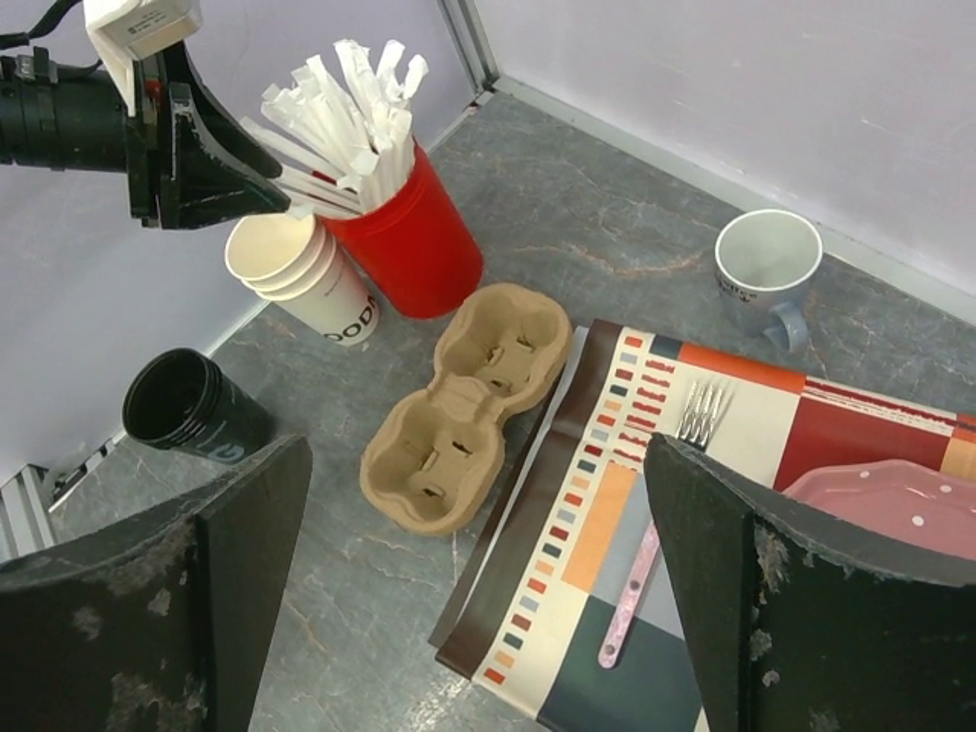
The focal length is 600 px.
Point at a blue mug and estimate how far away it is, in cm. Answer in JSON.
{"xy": [767, 250], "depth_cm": 43.7}
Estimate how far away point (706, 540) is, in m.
0.11
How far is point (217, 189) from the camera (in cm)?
38.6
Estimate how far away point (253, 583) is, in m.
0.11
